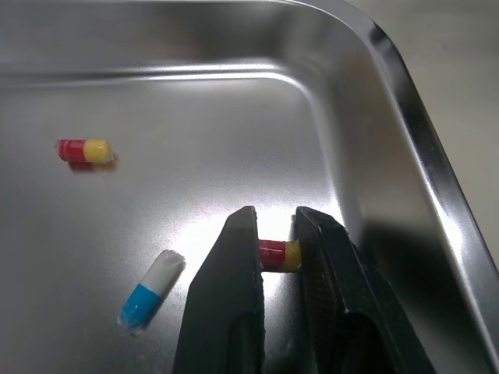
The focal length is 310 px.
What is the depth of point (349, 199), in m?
0.110
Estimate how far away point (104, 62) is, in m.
0.129
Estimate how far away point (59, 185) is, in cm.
10.8
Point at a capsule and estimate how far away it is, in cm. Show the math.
Position in the image: (96, 151)
Opposite edges: (58, 151), (112, 151)
Apparent size = 112 - 58 = 54 px
True size ≈ 1.9 cm
Distance = focal length · true size / apparent size = 310 · 1.9 / 54 = 10.9 cm
